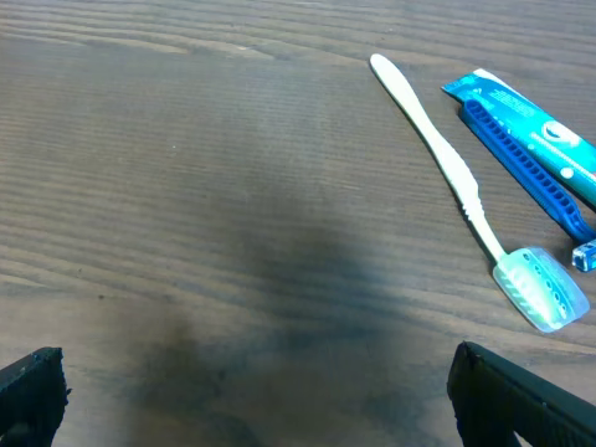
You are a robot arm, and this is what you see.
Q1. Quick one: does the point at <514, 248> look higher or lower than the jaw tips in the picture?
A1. Higher.

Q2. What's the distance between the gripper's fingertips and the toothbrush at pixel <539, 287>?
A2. 0.155 m.

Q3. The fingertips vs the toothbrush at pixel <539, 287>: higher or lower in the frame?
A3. Lower.

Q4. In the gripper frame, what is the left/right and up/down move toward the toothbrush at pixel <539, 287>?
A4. 0.130 m right; 0.031 m down.

